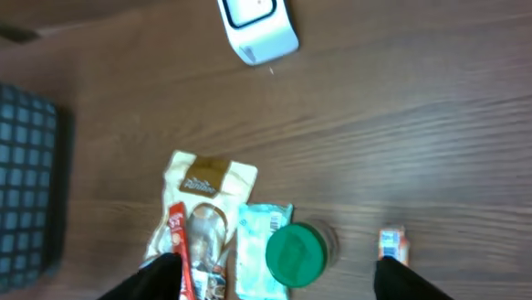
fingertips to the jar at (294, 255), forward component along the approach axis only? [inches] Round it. 7 inches.
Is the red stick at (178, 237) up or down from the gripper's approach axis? Down.
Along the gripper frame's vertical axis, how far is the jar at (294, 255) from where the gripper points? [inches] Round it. Down by 6 inches.
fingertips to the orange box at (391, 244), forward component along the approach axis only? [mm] 171 millimetres.
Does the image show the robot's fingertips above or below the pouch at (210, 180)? Below.
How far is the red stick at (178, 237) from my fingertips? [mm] 373 millimetres.
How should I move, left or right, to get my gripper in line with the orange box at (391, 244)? Right.
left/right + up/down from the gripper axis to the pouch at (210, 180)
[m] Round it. Left by 0.11 metres, then down by 0.14 metres.
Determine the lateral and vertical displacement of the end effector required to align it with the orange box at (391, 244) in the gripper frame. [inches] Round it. Right by 5 inches, then down by 5 inches.
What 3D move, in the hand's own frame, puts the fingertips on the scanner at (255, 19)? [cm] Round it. Left by 3 centimetres, then up by 8 centimetres, then forward by 36 centimetres.
